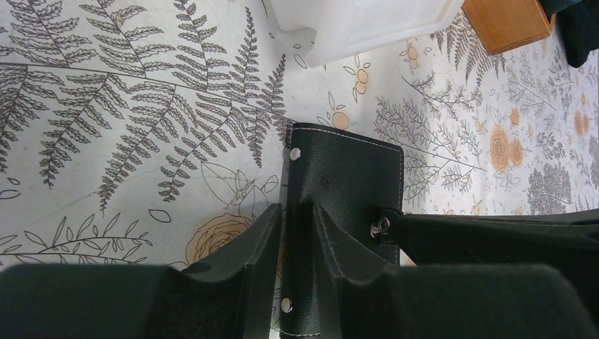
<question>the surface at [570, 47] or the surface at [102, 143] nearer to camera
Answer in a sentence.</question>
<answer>In the comparison between the surface at [570, 47] and the surface at [102, 143], the closer to the camera is the surface at [102, 143].</answer>
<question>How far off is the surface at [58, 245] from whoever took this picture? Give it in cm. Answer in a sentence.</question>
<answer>The distance between the lens and the surface at [58, 245] is 10.3 centimetres.</answer>
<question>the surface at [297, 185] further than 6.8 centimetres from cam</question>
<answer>Yes</answer>
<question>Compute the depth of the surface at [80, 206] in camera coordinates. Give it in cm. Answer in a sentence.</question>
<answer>In this image, the depth of the surface at [80, 206] is roughly 10.7 centimetres.</answer>
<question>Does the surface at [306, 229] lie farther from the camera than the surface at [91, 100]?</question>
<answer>Yes</answer>
